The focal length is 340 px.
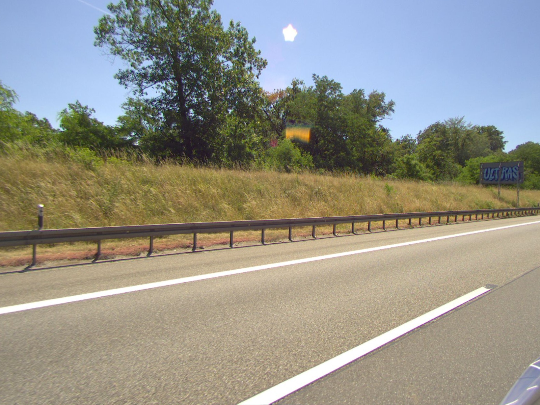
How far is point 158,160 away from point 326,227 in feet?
51.9

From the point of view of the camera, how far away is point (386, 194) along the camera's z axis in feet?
72.3

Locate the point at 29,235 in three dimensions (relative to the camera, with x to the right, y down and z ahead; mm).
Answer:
(-5328, 709, 7472)

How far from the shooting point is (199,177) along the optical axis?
1541 centimetres

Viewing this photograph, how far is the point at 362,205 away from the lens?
19.4 meters

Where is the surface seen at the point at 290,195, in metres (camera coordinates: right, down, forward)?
(1.11, -0.37, 18.00)

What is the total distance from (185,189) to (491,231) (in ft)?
45.9

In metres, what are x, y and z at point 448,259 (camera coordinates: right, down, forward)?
(4.49, 1.37, 8.44)

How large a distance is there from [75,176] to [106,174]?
1002 millimetres

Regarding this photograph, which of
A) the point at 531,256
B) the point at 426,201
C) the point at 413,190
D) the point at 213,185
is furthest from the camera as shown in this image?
the point at 413,190

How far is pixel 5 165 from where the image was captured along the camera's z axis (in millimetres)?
10872

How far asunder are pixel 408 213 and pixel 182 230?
13351 mm

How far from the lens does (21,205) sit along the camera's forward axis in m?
9.95

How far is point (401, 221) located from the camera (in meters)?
19.2

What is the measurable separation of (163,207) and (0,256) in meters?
5.54

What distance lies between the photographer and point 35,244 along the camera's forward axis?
7.84 metres

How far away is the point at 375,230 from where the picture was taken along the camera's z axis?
16.2m

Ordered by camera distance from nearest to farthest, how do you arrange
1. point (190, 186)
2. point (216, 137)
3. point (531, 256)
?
point (531, 256) → point (190, 186) → point (216, 137)

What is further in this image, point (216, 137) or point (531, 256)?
point (216, 137)

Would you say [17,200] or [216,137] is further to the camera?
[216,137]

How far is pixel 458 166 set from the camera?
240 feet

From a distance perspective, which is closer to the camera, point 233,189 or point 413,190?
point 233,189

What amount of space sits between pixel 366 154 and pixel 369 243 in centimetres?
4875
